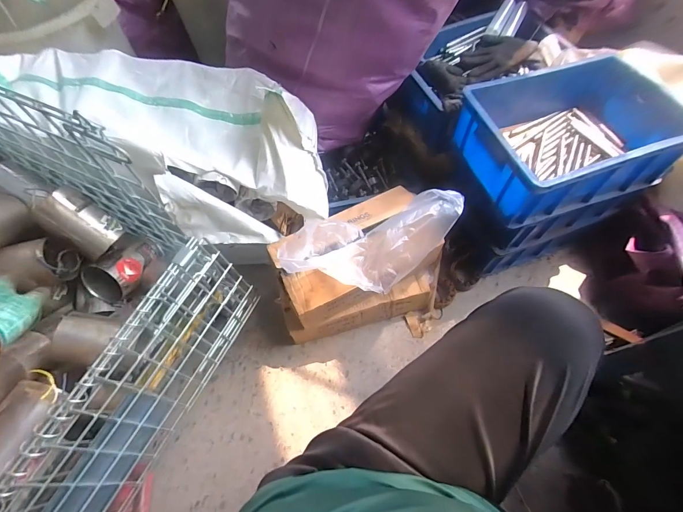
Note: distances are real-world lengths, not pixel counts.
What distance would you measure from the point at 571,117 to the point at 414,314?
25.79 inches

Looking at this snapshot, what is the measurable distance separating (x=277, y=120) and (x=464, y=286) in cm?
65.7

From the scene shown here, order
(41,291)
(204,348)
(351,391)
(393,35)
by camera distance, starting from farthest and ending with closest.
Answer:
1. (351,391)
2. (204,348)
3. (393,35)
4. (41,291)

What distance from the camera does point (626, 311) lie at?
2.934 feet

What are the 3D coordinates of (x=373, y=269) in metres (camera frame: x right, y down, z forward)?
(0.066, 0.028, 0.686)

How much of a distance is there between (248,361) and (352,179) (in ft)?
1.990

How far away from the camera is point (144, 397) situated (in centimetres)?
60.9

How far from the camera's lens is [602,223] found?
2.937 ft

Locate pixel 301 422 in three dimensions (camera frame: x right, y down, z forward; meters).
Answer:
(-0.096, 0.403, 0.812)

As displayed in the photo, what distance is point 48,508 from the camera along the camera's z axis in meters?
0.495

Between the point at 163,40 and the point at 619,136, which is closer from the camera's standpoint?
the point at 619,136

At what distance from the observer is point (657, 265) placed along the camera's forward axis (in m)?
0.798

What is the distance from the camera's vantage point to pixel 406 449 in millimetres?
404

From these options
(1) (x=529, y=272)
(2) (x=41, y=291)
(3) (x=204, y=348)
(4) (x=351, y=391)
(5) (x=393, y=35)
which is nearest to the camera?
(2) (x=41, y=291)

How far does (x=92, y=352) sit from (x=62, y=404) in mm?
95

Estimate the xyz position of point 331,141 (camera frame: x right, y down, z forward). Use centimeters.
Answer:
(-2.8, -32.5, 95.9)

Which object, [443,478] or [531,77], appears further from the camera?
[531,77]

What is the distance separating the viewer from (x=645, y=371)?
645 mm

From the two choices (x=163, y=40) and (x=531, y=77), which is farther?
(x=163, y=40)

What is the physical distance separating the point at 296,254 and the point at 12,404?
0.463m

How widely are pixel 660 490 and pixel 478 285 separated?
0.531m

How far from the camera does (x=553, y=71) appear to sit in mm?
759

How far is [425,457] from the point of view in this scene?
39.7 centimetres
